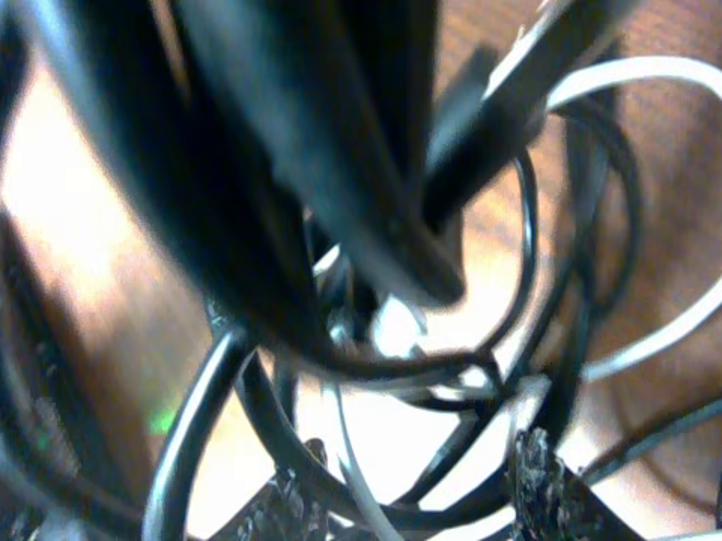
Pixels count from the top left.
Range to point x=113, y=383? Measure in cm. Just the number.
25.2
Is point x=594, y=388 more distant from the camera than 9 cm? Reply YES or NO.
YES.
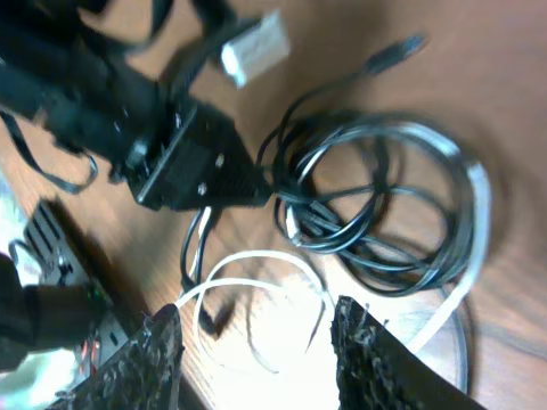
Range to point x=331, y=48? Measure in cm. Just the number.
31.3
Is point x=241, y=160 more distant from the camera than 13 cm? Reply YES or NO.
YES.
